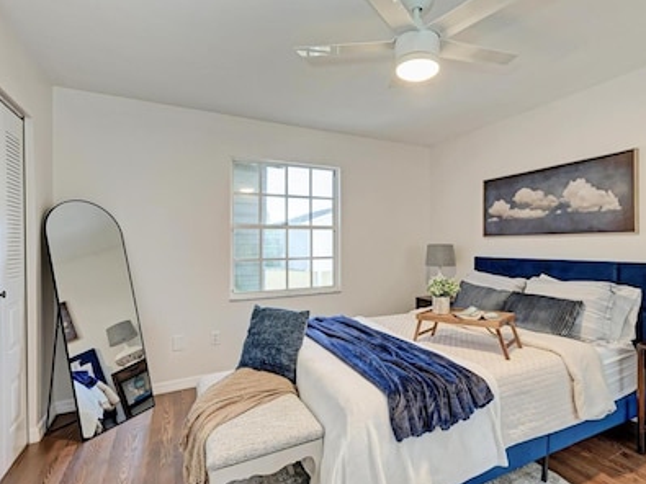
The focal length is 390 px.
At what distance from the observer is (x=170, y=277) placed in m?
3.67

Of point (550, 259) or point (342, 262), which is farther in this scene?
point (342, 262)

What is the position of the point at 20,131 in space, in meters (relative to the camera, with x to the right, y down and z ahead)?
(-1.86, -0.69, 2.77)

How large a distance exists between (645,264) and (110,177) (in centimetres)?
410

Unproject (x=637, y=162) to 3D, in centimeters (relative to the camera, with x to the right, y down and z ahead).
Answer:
(223, -56, 248)

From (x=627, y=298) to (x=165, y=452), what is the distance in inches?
124

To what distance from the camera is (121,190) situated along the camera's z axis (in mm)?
3520

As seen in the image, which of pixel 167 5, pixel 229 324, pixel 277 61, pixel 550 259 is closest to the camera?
pixel 167 5

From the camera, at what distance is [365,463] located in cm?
150

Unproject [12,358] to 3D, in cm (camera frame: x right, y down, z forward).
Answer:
(-175, 67, 255)

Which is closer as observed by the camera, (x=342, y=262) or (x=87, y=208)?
(x=87, y=208)

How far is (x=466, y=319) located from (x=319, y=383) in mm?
988

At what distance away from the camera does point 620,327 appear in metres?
2.32

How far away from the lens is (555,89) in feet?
9.29

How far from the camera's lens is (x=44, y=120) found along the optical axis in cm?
313

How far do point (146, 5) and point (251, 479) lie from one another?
259 cm

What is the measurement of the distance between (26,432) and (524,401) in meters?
3.04

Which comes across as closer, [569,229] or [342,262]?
[569,229]

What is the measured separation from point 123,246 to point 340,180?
2.10 metres

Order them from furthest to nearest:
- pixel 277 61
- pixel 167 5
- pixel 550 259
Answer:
pixel 550 259
pixel 277 61
pixel 167 5

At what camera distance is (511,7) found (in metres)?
1.89

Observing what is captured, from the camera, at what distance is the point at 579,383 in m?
1.98

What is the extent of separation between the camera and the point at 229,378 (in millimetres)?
2285
